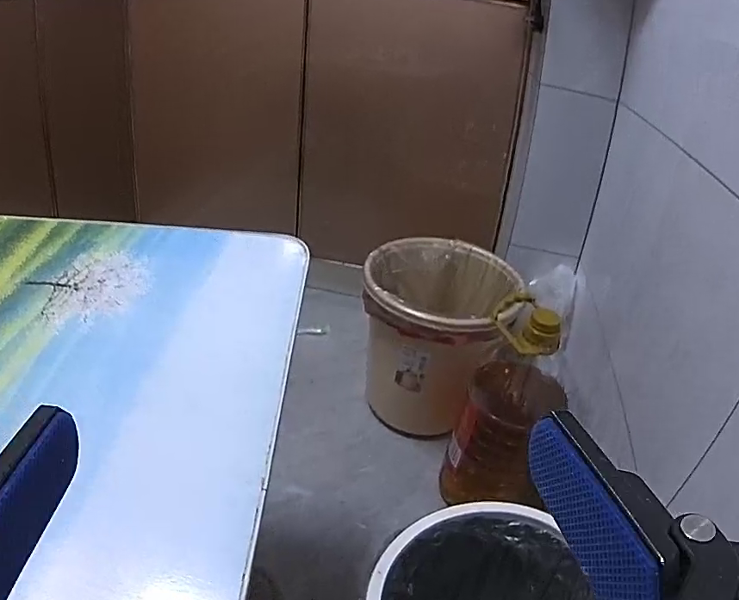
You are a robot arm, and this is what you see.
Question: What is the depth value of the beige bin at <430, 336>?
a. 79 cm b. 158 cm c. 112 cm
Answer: a

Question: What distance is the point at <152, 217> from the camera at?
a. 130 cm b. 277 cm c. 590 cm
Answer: a

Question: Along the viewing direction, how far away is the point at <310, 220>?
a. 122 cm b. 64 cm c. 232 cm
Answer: a

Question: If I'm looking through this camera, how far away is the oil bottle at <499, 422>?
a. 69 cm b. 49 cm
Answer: a

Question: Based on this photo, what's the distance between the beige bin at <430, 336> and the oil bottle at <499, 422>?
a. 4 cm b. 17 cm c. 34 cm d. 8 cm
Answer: b

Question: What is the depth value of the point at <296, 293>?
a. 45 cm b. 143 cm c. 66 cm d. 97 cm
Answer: a

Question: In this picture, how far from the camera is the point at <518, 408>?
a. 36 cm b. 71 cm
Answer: b

